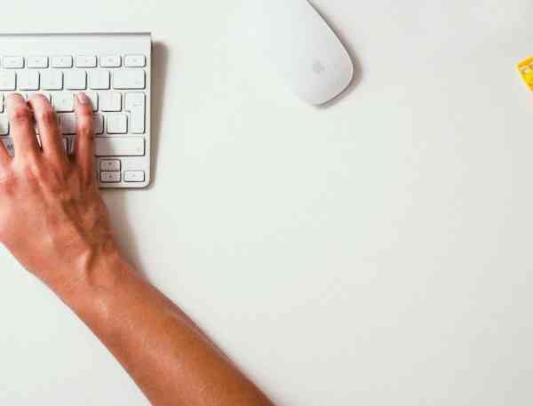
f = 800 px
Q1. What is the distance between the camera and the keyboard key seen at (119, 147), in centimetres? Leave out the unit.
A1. 66.1

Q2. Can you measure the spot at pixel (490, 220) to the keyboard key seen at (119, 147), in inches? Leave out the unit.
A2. 12.5

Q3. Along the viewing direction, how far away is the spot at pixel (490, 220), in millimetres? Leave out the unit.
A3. 678

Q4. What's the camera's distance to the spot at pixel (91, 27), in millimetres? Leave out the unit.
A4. 679

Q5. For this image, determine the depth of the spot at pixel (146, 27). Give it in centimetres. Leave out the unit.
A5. 68.1

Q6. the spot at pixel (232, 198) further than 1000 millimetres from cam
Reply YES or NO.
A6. NO.

